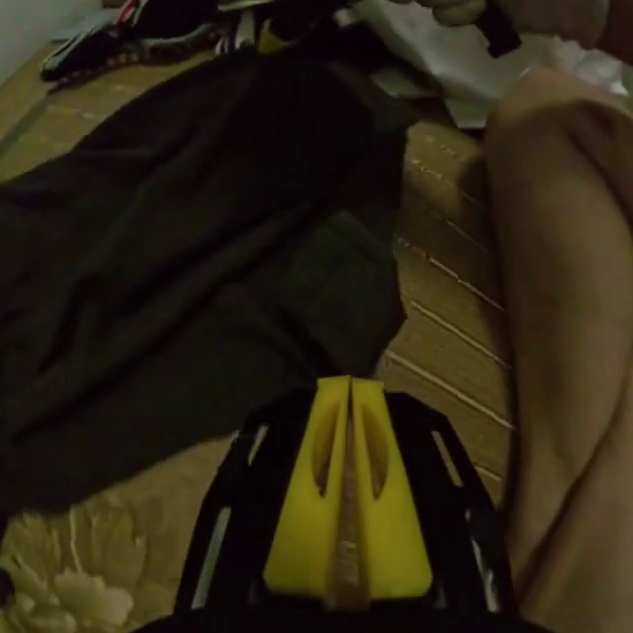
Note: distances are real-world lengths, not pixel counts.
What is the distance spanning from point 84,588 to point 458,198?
739 millimetres

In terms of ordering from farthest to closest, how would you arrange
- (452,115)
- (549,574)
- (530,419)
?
1. (452,115)
2. (530,419)
3. (549,574)

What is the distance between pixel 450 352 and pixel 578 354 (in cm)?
15.9

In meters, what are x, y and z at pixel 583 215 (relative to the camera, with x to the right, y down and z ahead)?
(0.284, -0.132, 0.282)

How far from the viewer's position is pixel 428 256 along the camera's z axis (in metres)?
0.427

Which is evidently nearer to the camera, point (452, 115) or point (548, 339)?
point (548, 339)

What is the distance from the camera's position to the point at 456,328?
0.406m

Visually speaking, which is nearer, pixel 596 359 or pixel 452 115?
pixel 596 359

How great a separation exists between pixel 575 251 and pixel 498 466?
0.293m

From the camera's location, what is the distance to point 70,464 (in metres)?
0.280

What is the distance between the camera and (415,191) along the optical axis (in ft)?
1.486

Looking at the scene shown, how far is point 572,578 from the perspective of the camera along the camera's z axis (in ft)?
0.618

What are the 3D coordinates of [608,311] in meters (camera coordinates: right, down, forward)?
(0.315, -0.026, 0.271)

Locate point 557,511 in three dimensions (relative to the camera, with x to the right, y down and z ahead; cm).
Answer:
(28.6, 21.4, 26.6)

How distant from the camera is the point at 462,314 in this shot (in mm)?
413

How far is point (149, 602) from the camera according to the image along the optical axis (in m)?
0.250

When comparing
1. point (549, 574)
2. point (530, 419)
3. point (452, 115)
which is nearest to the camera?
point (549, 574)

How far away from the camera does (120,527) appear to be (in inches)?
10.91

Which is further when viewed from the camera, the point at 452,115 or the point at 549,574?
the point at 452,115

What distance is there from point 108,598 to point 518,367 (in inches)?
23.90

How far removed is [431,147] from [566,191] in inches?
9.58

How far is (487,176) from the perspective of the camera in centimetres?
48.8

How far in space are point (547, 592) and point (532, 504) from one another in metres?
0.113
